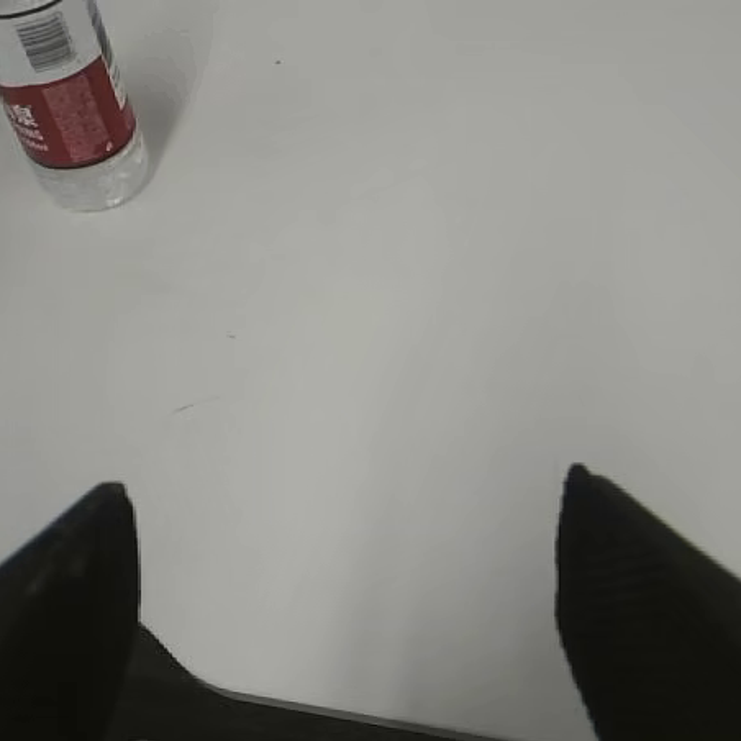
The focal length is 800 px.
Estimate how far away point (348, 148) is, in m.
0.48
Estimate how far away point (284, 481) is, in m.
0.36
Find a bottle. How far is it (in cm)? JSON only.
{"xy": [63, 107], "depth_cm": 40.1}
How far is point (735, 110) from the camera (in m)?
0.49
